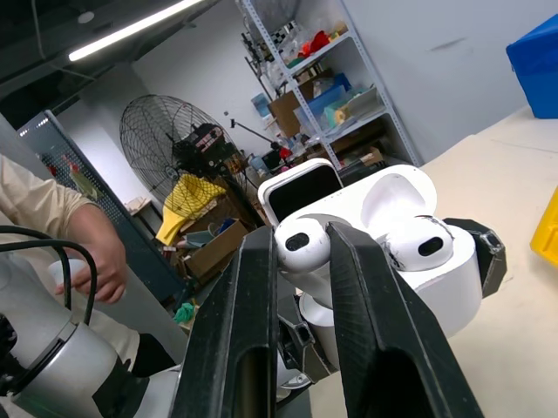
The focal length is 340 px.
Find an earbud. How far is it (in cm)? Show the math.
Pixel: (419, 244)
Edges: (409, 220), (428, 269)
Size in the image = sqrt((428 - 409)^2 + (269 - 220)^2) = 53 px
Physical size: about 1.7 cm
Depth = focal length * physical size / size in the image = 340 * 1.7 / 53 = 10.9 cm
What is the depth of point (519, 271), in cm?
31.3
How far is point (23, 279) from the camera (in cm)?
23.8
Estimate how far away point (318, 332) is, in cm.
12.2
